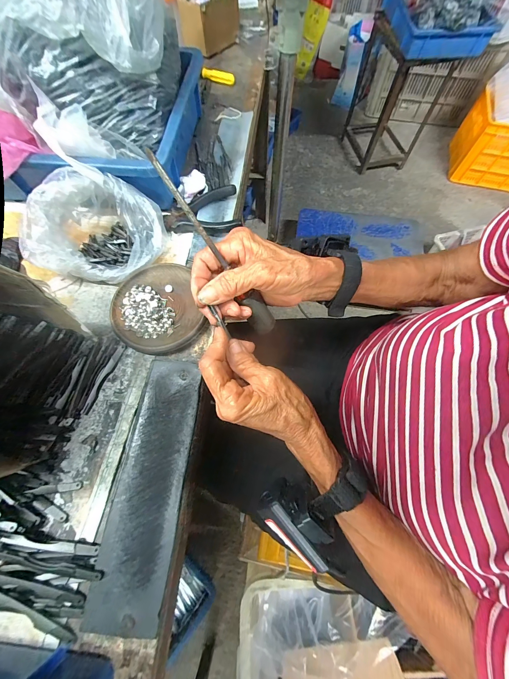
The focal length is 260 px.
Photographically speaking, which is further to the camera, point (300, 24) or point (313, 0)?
point (313, 0)

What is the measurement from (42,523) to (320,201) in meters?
1.465

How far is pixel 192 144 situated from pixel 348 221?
0.806 meters

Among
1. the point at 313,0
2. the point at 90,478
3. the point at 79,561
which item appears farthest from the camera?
the point at 313,0

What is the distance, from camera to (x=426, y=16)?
0.795 m

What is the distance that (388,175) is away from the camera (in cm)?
134.7

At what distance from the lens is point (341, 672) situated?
1.606 feet

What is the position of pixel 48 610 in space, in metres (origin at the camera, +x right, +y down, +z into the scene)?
(-0.160, 0.210, 0.199)

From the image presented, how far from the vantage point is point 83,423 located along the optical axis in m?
0.262

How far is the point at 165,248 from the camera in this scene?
13.61 inches

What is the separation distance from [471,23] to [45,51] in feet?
4.082

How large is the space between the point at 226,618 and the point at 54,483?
2.465 feet

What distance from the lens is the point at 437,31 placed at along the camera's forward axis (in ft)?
2.651

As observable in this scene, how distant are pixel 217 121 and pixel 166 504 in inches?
22.74

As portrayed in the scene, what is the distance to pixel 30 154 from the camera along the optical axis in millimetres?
306

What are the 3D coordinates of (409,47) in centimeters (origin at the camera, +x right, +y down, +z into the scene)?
(52.2, -97.9, 86.2)

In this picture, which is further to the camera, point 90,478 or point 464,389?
point 90,478

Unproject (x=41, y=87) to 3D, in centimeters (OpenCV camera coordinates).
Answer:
(-24.7, -29.2, 29.8)

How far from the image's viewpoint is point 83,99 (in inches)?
12.33

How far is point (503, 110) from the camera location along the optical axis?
112.1 centimetres

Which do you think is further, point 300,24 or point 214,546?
point 214,546

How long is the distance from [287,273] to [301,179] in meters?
1.386

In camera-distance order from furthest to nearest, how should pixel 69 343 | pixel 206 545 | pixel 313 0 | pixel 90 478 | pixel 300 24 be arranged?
pixel 313 0 → pixel 206 545 → pixel 300 24 → pixel 69 343 → pixel 90 478
